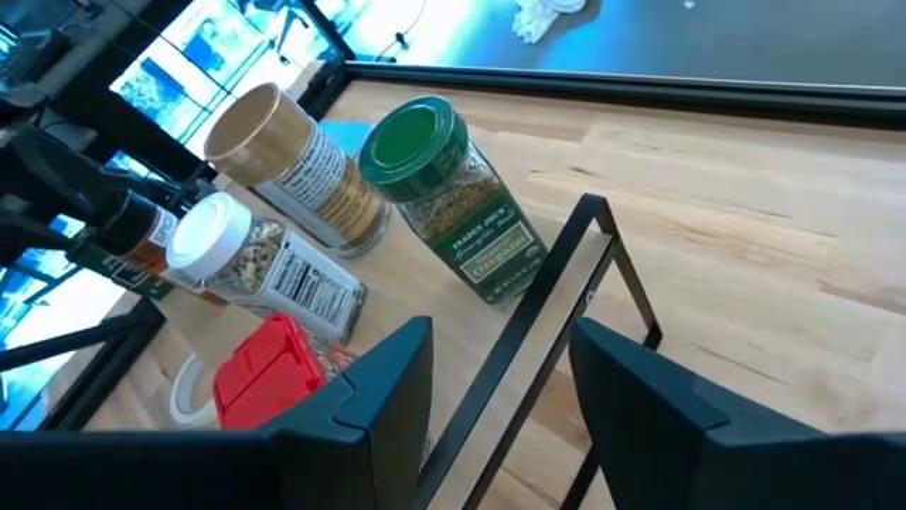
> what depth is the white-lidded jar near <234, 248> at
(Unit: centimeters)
Close to 22 cm.
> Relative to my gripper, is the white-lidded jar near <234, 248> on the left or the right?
Should be left.
